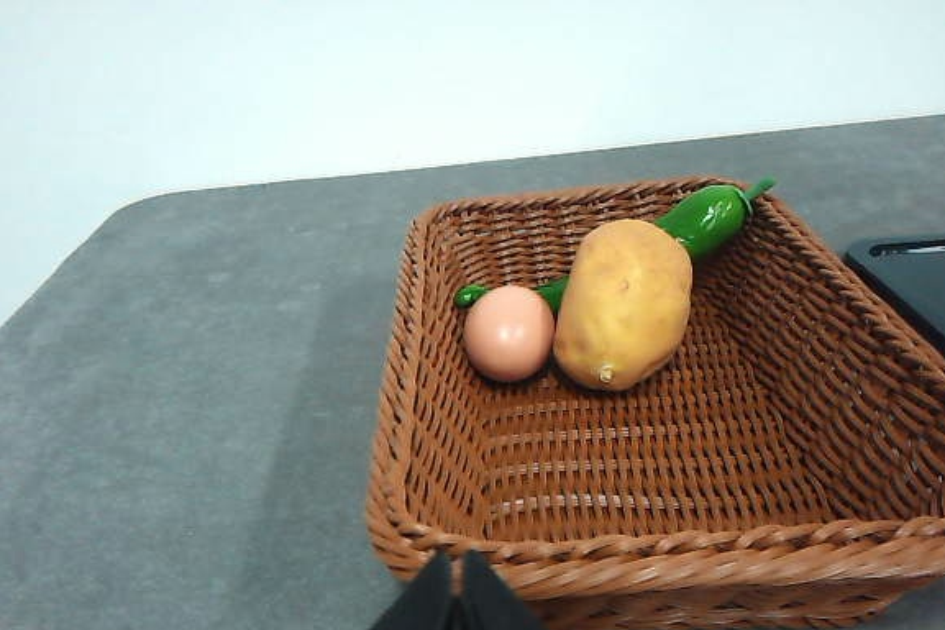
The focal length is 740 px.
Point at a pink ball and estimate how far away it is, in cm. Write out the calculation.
Location: (509, 333)
Edges: (463, 333), (553, 333)
Size in pixels = 553 - 463 = 90 px
Real size ≈ 4.2 cm
Depth = focal length × real size / size in pixels = 740 × 4.2 / 90 = 34.5 cm
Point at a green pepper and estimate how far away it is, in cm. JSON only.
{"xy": [706, 219], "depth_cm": 38.9}
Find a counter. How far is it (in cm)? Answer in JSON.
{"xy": [168, 494], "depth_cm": 33.3}
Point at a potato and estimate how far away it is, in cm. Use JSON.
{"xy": [625, 302], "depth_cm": 31.0}
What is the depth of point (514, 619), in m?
0.097
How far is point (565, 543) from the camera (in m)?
0.199
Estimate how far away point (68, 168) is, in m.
0.687
